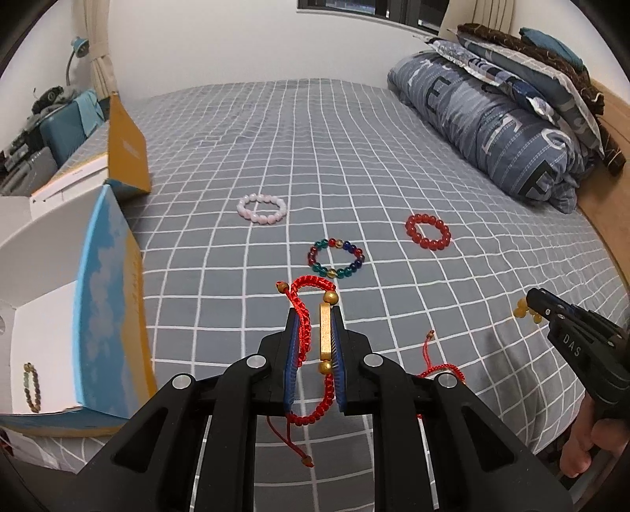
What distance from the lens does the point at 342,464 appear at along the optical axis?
0.449 ft

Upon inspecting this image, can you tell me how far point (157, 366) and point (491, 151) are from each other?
0.79 meters

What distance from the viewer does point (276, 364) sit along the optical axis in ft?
0.25

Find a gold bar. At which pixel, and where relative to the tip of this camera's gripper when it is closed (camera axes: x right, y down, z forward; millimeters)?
(325,334), offset (6, 2, -20)

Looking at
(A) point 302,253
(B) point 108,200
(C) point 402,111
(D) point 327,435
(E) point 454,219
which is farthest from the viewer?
(C) point 402,111

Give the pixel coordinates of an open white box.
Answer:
(48, 330)

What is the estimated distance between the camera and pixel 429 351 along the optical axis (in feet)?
0.70

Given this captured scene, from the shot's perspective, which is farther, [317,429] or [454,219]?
[454,219]

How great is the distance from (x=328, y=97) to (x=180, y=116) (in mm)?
572

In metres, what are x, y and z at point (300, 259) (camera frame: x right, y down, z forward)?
(-0.015, 0.002, 0.281)

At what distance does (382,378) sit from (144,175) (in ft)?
1.53

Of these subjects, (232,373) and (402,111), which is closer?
(232,373)

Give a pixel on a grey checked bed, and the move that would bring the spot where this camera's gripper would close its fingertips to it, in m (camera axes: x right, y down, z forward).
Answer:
[354, 130], offset (0.125, -0.414, 0.509)

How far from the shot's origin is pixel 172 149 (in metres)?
0.52

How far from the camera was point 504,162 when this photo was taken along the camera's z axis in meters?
0.43

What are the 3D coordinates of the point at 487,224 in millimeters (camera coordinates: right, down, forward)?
(317, -61, 353)

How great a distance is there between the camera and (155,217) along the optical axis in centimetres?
32.1

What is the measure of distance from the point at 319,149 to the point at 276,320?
0.43 metres

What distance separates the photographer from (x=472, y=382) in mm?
183

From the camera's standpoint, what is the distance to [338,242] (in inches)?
11.75
